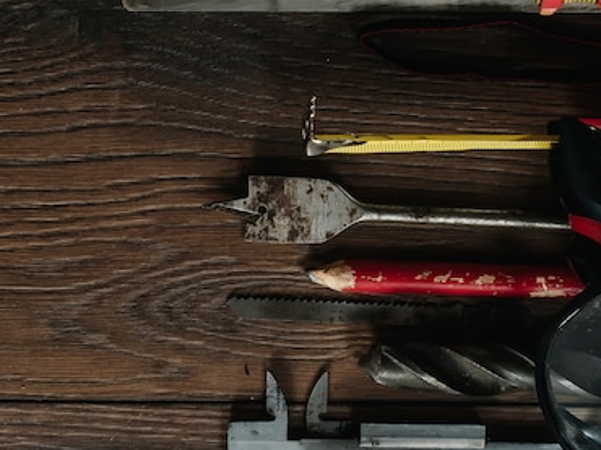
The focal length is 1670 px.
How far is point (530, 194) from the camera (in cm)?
54.2
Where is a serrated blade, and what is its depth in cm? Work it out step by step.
Position in the image: (382, 311)
Edges: (226, 301), (535, 320)
Size in the image = √((535 - 226)² + (320 - 301)²) = 310 px
True size ≈ 10.1 cm
Distance from the camera = focal length × true size / size in the image = 1670 × 10.1 / 310 = 54.4 cm
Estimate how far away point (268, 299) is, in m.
0.540
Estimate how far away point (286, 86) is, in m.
0.537
